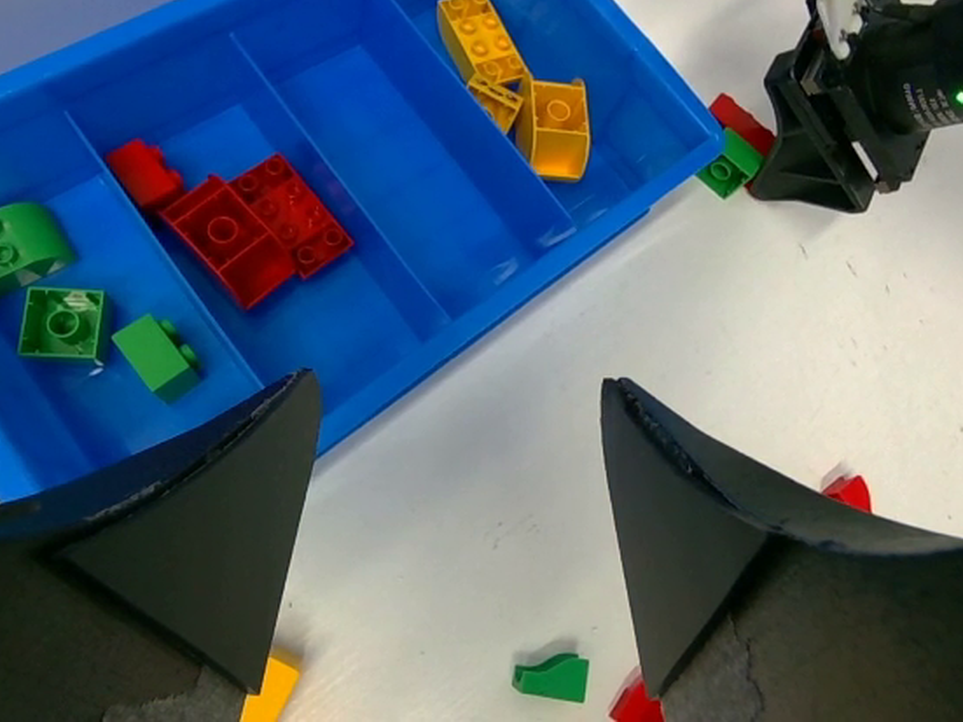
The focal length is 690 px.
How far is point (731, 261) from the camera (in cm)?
43.0
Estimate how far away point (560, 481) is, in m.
0.36
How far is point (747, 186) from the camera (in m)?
0.45
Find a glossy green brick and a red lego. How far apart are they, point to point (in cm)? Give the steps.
Glossy green brick: pixel (0, 250), depth ≈ 31.0 cm
Red lego: pixel (151, 184), depth ≈ 32.0 cm
Difference across the image ≈ 7.2 cm
Depth difference = 32.0 - 31.0 = 1.0 cm
Distance = sqrt(difference across the image^2 + depth difference^2) = sqrt(7.2^2 + 1.0^2) = 7.3 cm
